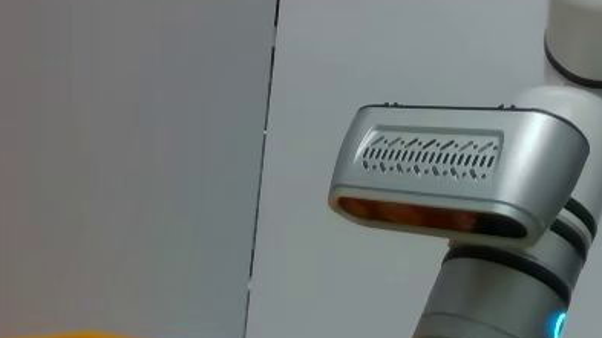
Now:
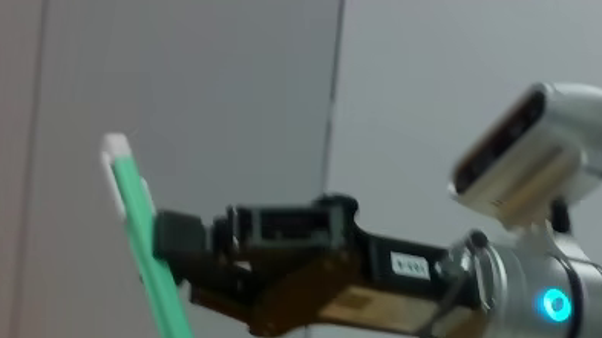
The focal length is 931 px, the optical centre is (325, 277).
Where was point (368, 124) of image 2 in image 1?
[309, 44]
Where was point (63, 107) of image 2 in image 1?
out of view
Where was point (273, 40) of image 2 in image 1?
out of view
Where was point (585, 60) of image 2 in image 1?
out of view
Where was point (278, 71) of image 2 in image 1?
out of view
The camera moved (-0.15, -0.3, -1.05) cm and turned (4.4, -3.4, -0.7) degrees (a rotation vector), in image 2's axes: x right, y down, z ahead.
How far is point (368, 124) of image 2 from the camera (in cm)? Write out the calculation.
In image 1: (309, 44)
Lens distortion: small
Corrected for the turn = (309, 44) rotated by (-4.4, 3.4, 0.7) degrees = (366, 119)
Parallax in y = 119 - 124 = -5 px, too small to triangulate
Depth ~ 95.1 cm
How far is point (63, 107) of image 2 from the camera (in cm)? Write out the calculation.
In image 1: out of view, so can't triangulate
Depth ~ 62.6 cm
